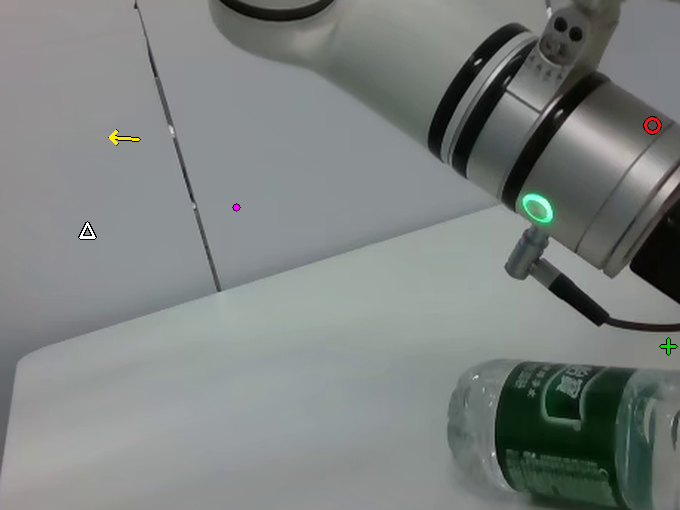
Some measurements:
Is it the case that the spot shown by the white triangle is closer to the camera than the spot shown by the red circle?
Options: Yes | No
No
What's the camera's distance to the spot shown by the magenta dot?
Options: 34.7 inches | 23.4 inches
34.7 inches
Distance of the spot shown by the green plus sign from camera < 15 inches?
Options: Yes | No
No
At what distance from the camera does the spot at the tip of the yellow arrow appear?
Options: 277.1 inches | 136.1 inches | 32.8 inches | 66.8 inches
32.8 inches
